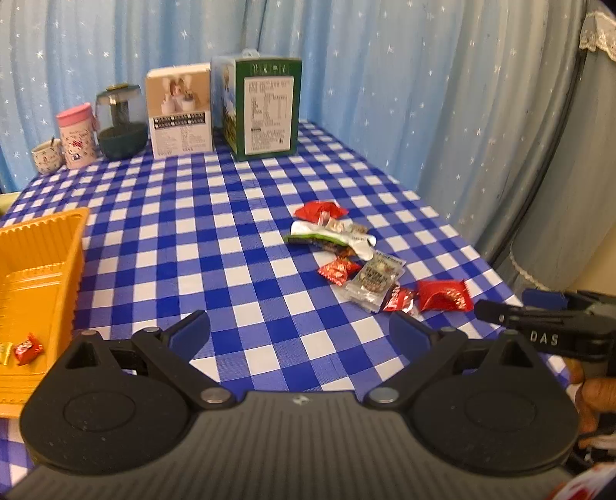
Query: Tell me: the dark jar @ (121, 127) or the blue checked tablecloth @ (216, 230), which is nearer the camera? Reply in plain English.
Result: For the dark jar @ (121, 127) versus the blue checked tablecloth @ (216, 230), closer to the camera is the blue checked tablecloth.
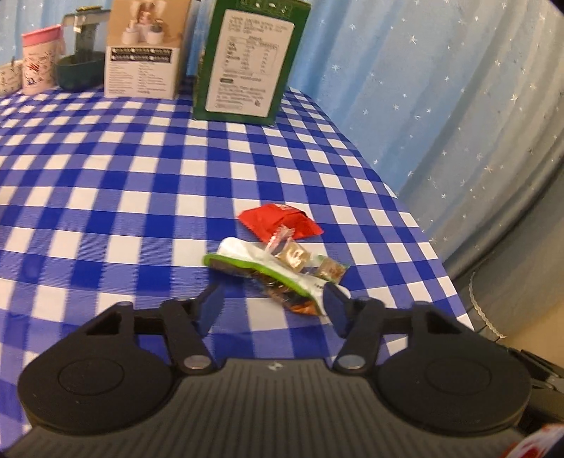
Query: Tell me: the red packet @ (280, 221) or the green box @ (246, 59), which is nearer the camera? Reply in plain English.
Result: For the red packet @ (280, 221) versus the green box @ (246, 59), closer to the camera is the red packet.
